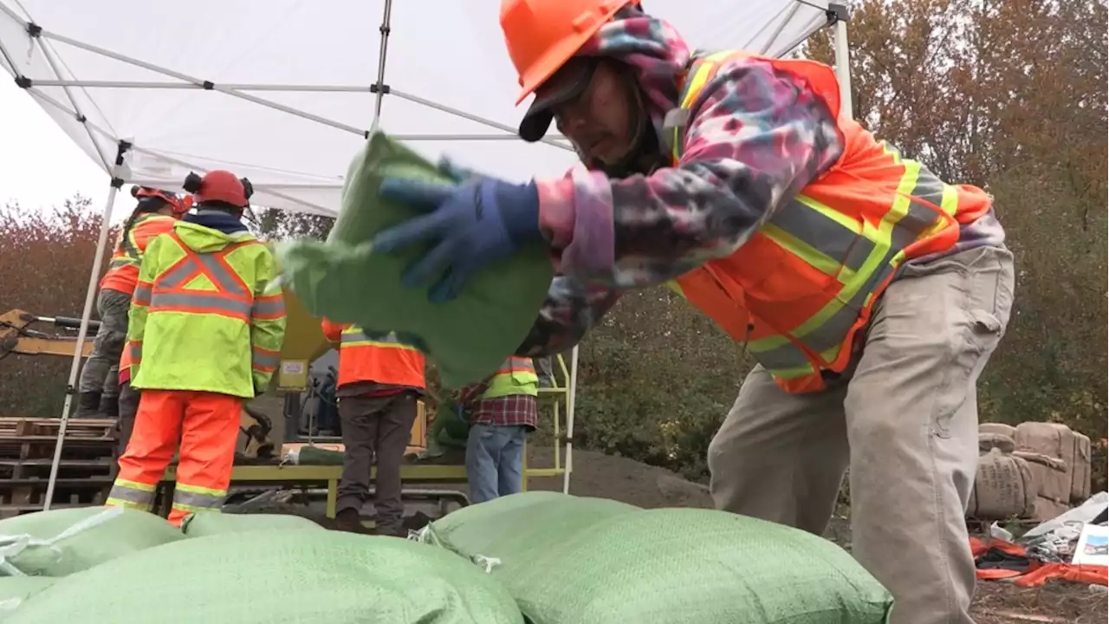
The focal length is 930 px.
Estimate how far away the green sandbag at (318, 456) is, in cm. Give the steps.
Edge pixels: (298, 455), (344, 456)
Real span ≈ 23.8 cm
Span in the image = √((344 - 298)² + (456 - 455)²) = 46 px
Distance = focal length × real span / span in the image = 930 × 23.8 / 46 = 481.2 cm
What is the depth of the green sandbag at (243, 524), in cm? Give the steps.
Edge pixels: (181, 525), (322, 526)
Real span ≈ 30.1 cm
Span in the image = √((322 - 181)² + (526 - 525)²) = 141 px
Distance = focal length × real span / span in the image = 930 × 30.1 / 141 = 198.5 cm
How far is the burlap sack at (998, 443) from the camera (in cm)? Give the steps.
Edge pixels: (978, 443), (1014, 442)
Real span ≈ 26.3 cm
Span in the image = √((1014 - 978)² + (443 - 442)²) = 36 px
Distance = focal length × real span / span in the image = 930 × 26.3 / 36 = 679.4 cm
